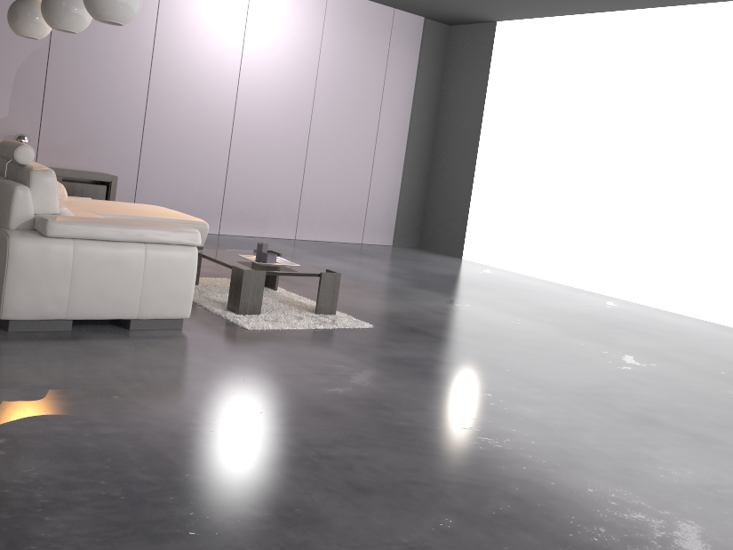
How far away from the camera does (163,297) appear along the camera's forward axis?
4060 millimetres

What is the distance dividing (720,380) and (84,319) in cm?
364

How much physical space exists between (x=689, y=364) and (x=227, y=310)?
298cm

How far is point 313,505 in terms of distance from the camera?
7.59 ft

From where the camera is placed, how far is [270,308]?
4.99 m

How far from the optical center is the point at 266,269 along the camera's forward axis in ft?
15.9

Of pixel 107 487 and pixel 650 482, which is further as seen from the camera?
pixel 650 482

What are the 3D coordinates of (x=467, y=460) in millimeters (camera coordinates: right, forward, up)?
(359, 2837, -654)

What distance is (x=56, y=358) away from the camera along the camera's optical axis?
3.38 m

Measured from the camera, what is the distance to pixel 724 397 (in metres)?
4.34

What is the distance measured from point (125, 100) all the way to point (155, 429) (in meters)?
5.94

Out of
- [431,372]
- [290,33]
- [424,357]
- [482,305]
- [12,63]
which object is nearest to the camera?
[431,372]

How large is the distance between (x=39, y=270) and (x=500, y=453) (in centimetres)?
223

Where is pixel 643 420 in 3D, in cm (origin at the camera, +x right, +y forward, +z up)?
(128, 366, -67)

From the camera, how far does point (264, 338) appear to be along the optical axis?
167 inches

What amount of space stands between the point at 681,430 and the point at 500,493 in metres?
1.41

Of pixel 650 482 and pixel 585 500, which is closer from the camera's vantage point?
pixel 585 500

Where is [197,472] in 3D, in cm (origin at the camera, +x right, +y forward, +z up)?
(-51, 243, -59)

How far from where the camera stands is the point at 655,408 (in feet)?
12.8

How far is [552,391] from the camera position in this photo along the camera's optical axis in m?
3.97

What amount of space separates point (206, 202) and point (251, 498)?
6.69 meters

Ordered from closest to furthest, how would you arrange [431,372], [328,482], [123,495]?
[123,495] < [328,482] < [431,372]

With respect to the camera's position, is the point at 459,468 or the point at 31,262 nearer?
the point at 459,468
